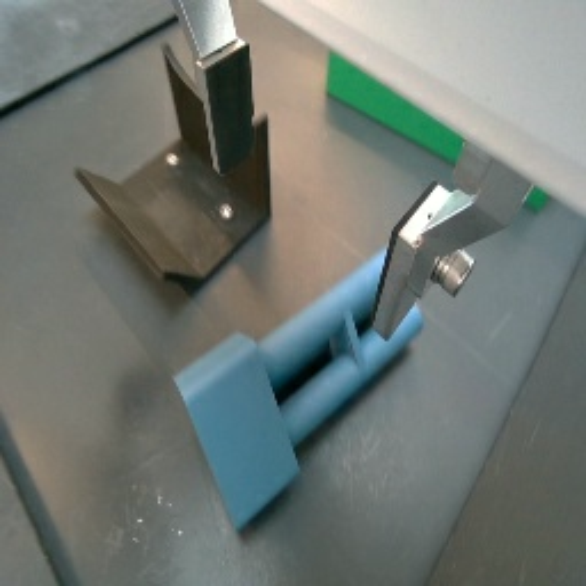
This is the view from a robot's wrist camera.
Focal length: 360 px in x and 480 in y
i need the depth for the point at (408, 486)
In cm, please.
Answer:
21.2cm from the camera.
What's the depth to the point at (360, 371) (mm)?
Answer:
216mm.
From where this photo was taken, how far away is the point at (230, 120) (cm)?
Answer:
Close to 16.1cm.
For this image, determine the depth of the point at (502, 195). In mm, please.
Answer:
The depth is 83mm.
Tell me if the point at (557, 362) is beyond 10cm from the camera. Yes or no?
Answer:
yes
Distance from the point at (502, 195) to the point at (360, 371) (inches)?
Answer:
Around 5.6in, point to point.
